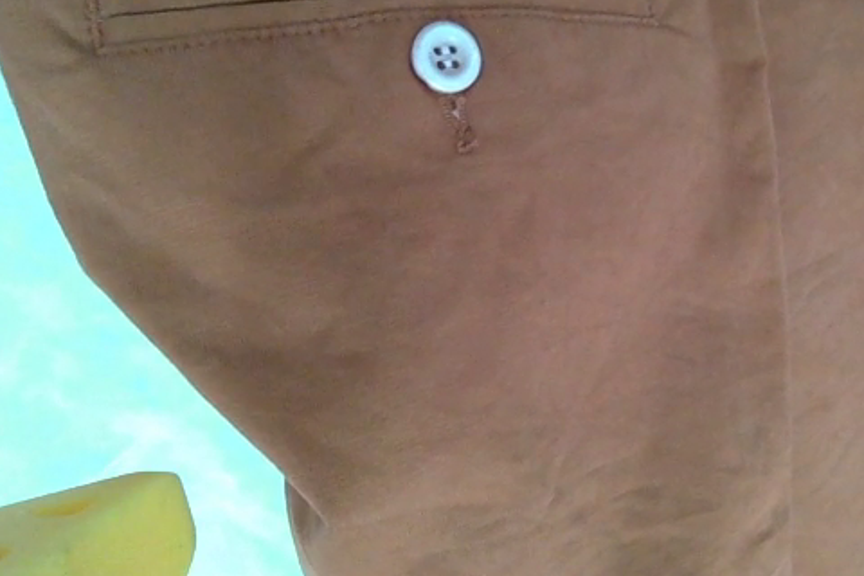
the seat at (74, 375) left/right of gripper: left
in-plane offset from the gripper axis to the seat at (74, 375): 125 mm left and 39 mm down
